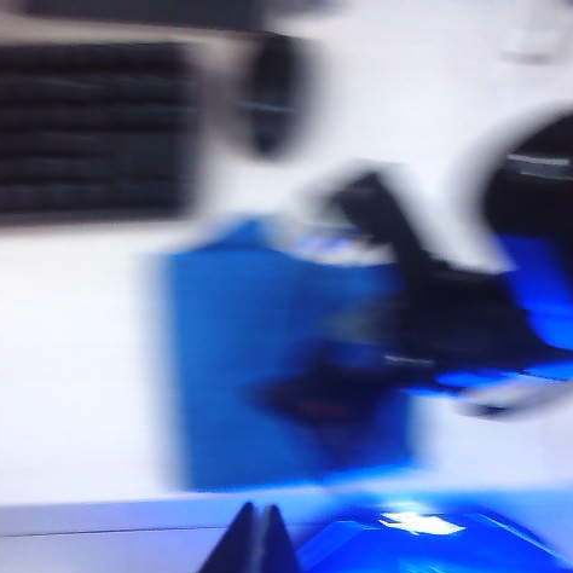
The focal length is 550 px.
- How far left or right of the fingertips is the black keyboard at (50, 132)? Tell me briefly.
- Approximately 18.6cm to the left.
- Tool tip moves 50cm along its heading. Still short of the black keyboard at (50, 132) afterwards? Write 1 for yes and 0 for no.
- 0
